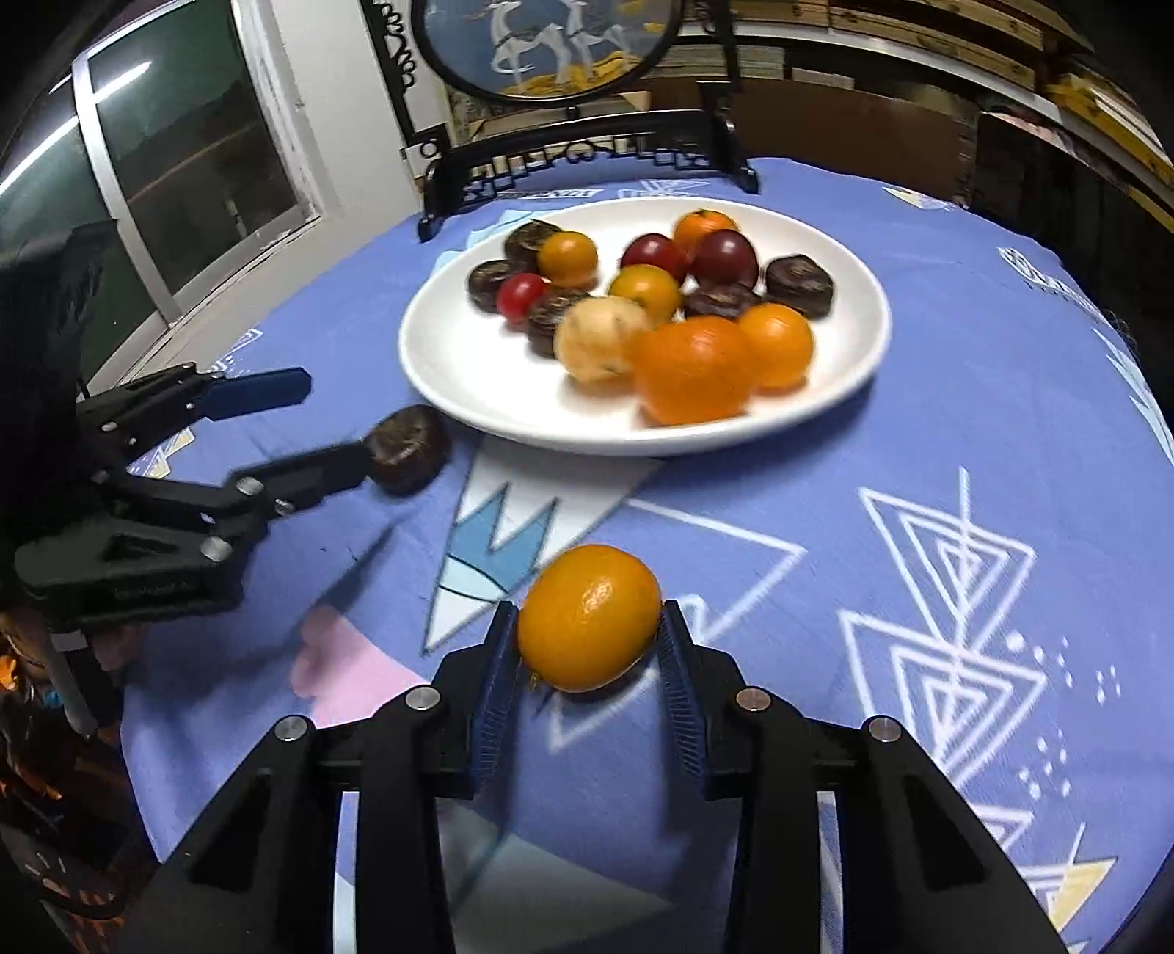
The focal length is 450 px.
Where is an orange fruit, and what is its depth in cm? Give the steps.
Position in the image: (588, 616)
Endpoints: (533, 672), (643, 563)
Size in the image = sqrt((643 - 533)^2 + (672 - 563)^2) = 155 px
Physical size ≈ 3.9 cm
Depth = focal length * physical size / size in the image = 450 * 3.9 / 155 = 11.3 cm
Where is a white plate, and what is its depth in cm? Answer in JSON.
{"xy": [587, 434], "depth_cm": 14.0}
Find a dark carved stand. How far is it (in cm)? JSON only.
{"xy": [587, 132], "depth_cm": 39.5}
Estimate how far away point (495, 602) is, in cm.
14.8
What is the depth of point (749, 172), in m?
0.370
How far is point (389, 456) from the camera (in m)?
0.173
